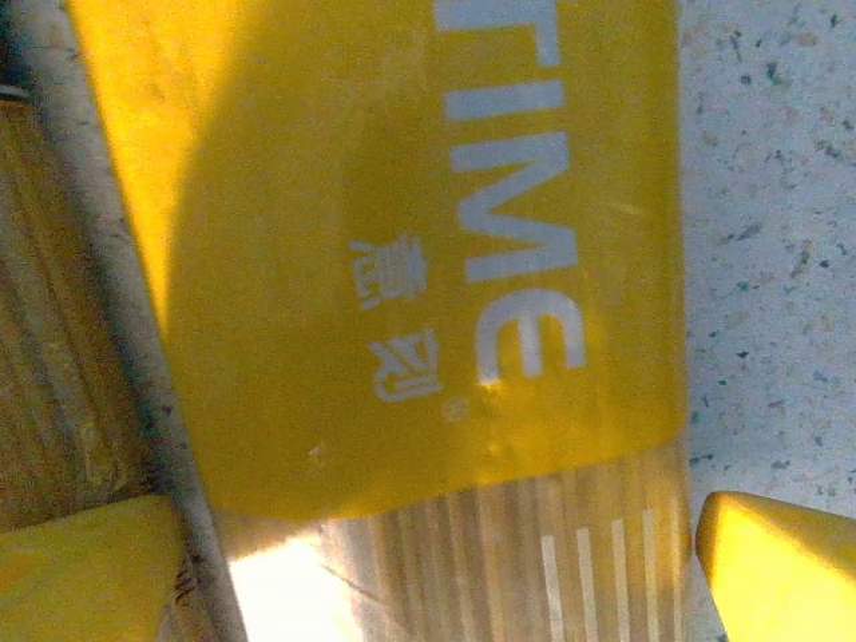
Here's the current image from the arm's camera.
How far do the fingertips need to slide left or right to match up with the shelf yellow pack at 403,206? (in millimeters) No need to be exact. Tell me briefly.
Something like 5 mm left.
